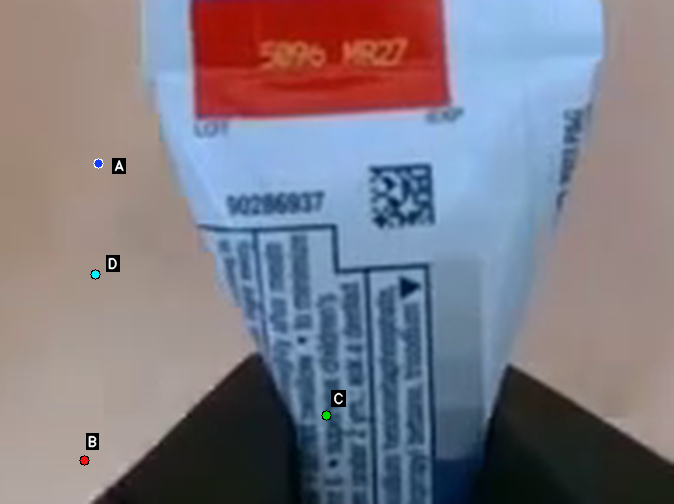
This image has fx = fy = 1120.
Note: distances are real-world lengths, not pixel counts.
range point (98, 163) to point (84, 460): 1.9 inches.
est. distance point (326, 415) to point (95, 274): 3.6 inches.
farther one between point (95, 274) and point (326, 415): Point (95, 274).
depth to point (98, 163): 6.6 inches.
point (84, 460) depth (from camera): 7.0 inches.
